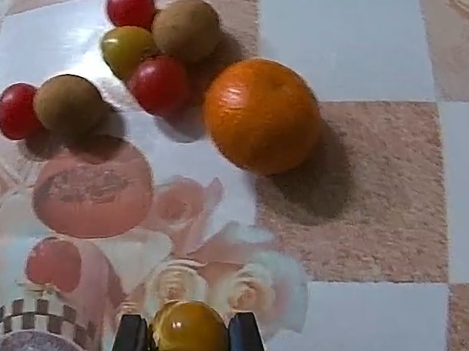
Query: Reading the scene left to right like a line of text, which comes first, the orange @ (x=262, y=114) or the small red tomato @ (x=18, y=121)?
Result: The small red tomato.
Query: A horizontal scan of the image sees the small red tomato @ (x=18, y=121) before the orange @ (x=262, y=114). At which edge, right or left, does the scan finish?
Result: Right.
